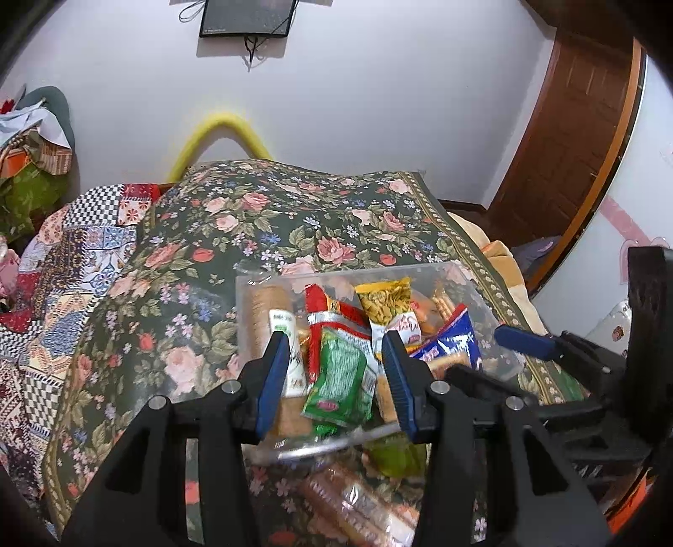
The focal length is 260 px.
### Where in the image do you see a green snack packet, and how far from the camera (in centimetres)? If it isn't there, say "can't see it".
339,385, 15.4 centimeters

